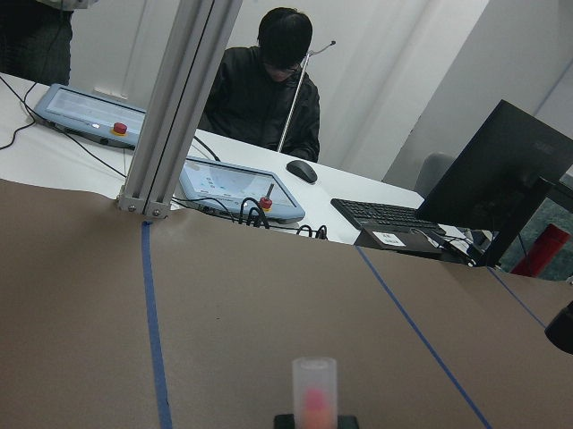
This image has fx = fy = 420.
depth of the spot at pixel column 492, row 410 0.543 metres
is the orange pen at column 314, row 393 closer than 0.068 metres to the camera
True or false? false
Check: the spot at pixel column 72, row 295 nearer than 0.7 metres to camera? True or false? true
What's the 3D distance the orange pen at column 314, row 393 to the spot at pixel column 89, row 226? 0.447 metres
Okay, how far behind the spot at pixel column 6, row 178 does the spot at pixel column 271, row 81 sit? 0.931 metres
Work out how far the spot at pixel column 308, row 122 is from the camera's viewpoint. 1.755 metres
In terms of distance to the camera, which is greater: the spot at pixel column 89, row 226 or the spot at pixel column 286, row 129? the spot at pixel column 286, row 129
